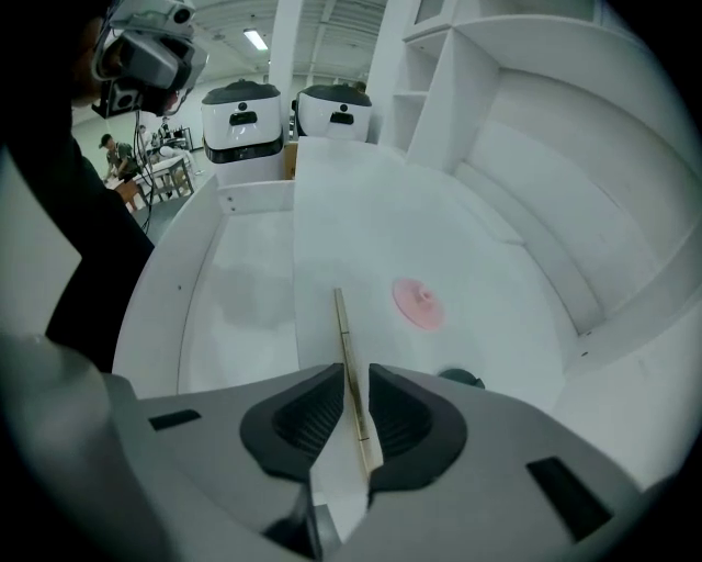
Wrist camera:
The camera is separated from the spot at pixel 477,220 by 0.327 meters.
The distance from the camera to the spot at pixel 236,291 comes out to 0.265 meters.
Looking at the stick at 346,341 and the spot at pixel 203,237, the one further back is the spot at pixel 203,237.
